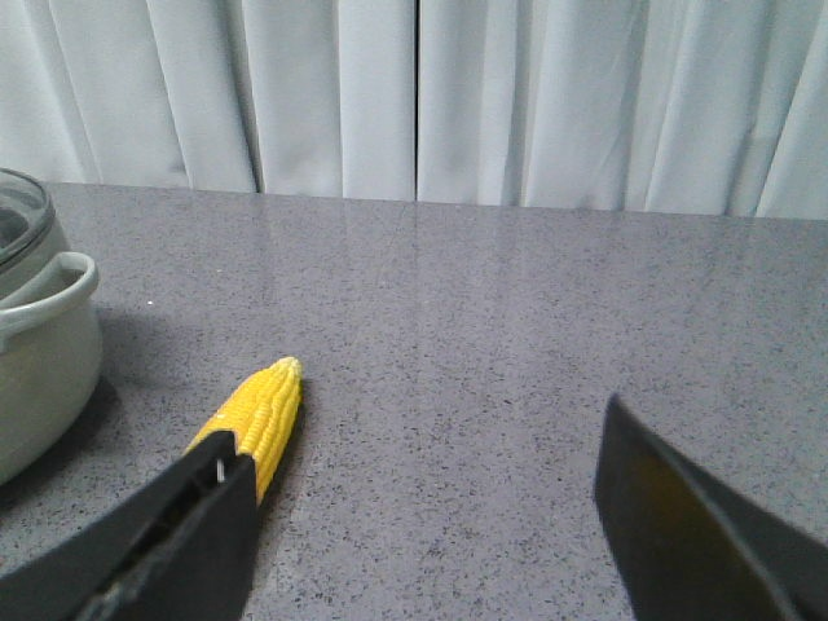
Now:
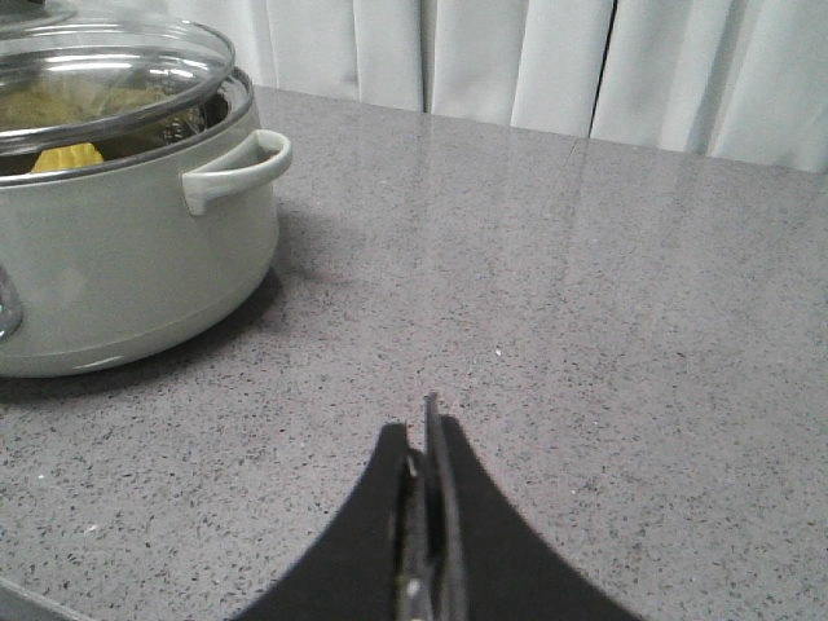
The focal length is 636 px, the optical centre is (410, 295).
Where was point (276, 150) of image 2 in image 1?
[81, 271]
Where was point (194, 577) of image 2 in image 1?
out of view
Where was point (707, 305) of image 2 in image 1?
[527, 350]
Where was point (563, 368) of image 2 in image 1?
[403, 435]
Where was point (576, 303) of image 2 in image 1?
[413, 367]
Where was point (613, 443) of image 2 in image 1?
[453, 501]
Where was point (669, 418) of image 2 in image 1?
[500, 466]
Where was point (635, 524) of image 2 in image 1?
[476, 579]
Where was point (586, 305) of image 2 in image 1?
[422, 368]
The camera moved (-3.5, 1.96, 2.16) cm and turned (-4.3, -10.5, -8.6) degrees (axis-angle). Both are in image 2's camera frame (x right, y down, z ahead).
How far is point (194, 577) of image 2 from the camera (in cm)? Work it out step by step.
Match in image 1: out of view, so can't triangulate
Depth by eye ≈ 28.4 cm
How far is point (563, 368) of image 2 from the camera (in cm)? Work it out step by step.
Match in image 1: (403, 435)
Lens distortion: small
Corrected for the turn = (403, 435) rotated by (4.3, 10.5, 8.6) degrees = (502, 393)
Disparity in x = 502 - 563 = -61 px
Pixels from centre = 502 - 410 = 92 px
Depth = (focal length * move right - pixels from centre * move ahead) / disparity = (636 * (-3.5) - 92 * 2.16) / (-61) = (-2226 - 198.72) / (-61) = -2424.72 / (-61) = 39.7 cm
